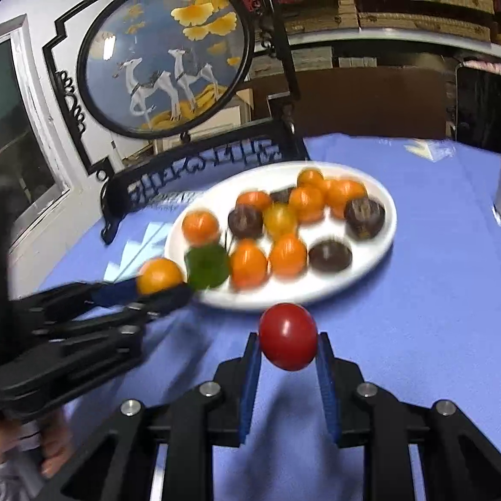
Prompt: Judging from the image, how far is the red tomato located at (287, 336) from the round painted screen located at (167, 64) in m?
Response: Around 0.436 metres

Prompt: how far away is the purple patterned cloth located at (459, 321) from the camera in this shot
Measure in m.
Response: Around 0.182 metres

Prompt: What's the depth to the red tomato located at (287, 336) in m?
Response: Around 0.108 metres

